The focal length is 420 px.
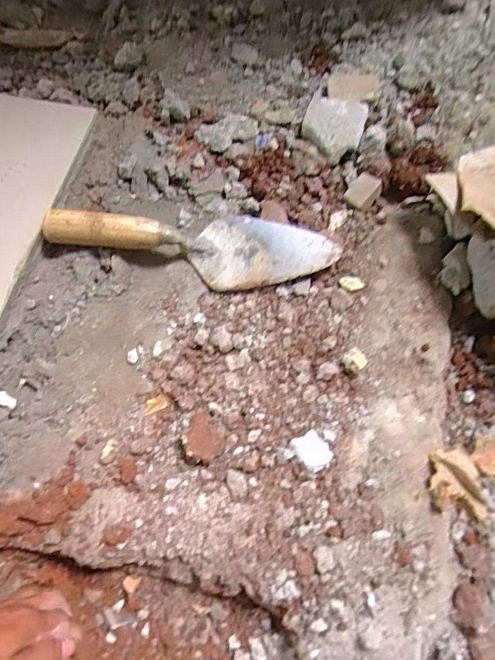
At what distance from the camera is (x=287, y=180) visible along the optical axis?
0.514 m

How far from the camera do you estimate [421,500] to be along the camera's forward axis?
388mm

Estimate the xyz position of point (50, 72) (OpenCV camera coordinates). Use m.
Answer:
(-0.282, -0.368, 0.607)

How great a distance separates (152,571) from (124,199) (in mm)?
395

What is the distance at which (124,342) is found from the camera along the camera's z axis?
438mm

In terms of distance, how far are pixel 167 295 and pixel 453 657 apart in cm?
43.2

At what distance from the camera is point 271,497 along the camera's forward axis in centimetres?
38.4

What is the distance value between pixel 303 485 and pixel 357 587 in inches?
3.70

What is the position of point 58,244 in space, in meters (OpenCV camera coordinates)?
(-0.195, -0.088, 0.438)

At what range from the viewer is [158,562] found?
377 mm

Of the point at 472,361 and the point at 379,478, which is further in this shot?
the point at 472,361

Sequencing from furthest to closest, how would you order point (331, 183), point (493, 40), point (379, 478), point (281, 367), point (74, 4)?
point (74, 4)
point (493, 40)
point (331, 183)
point (281, 367)
point (379, 478)

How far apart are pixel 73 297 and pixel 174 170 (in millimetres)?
198

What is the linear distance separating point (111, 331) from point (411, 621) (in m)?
0.381

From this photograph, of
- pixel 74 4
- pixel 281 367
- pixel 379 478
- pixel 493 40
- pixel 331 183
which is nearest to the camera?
pixel 379 478

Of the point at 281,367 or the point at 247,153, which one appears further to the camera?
the point at 247,153

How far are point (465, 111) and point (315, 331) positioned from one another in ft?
1.203

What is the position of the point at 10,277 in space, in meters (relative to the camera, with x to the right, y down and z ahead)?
(-0.234, -0.052, 0.419)

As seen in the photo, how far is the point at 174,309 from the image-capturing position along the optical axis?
18.26 inches

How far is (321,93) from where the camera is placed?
1.825ft

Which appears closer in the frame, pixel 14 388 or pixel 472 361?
pixel 14 388

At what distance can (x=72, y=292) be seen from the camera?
0.435 meters

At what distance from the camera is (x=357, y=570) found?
0.369 metres
